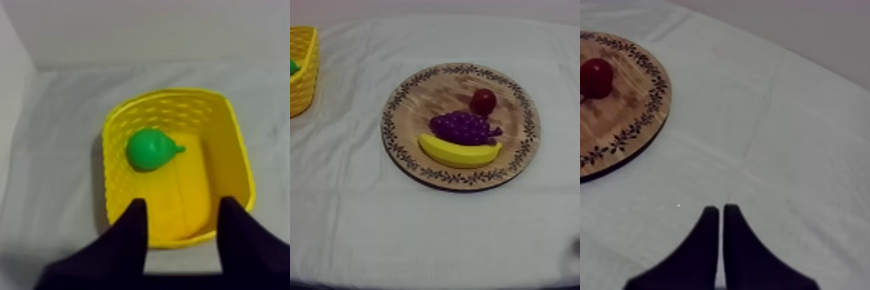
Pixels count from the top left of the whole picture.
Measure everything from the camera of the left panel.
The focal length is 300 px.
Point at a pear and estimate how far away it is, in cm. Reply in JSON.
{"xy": [151, 149], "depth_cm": 48.2}
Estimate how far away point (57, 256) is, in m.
0.45
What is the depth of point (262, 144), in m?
0.53
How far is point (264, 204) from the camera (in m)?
0.47
